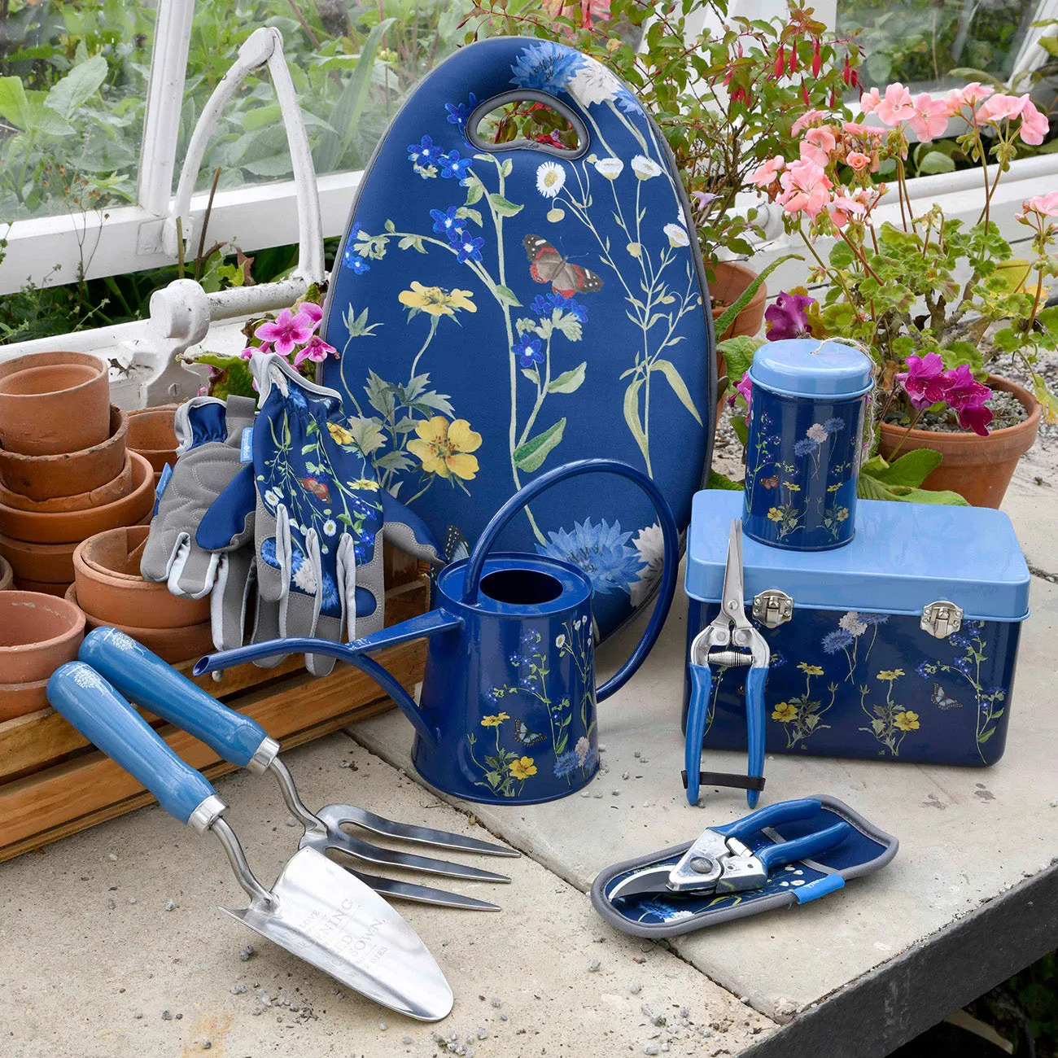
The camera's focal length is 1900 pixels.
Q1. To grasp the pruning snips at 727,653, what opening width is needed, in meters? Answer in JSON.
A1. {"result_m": 0.05}

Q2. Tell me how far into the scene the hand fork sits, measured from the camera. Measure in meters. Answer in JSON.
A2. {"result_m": 1.14}

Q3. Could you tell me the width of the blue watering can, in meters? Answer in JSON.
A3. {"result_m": 0.16}

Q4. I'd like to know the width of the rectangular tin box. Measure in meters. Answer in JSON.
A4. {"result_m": 0.22}

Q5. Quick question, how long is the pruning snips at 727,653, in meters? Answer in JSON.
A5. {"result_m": 0.17}

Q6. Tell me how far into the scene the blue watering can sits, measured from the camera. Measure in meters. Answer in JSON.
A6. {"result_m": 1.21}

